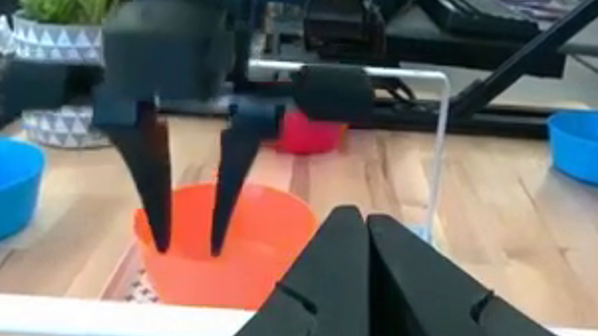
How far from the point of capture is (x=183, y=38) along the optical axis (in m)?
0.283

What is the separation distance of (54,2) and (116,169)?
0.182 meters

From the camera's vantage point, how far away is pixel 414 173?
637mm

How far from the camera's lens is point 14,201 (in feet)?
1.526

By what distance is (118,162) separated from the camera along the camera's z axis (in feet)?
2.003

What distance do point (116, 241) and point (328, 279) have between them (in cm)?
42.6

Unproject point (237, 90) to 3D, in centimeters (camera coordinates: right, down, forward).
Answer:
(-3.1, -4.0, 32.8)

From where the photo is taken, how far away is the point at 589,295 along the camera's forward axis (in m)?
0.470

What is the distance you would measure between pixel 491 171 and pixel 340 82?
0.373m

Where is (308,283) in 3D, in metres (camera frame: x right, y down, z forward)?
(0.001, 0.014, 0.078)

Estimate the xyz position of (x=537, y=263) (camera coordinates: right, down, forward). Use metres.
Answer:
(0.187, 0.074, 0.504)

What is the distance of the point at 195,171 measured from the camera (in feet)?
1.968

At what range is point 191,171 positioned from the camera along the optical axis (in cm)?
59.9

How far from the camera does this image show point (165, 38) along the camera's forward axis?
11.18 inches

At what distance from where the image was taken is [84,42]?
0.616 metres
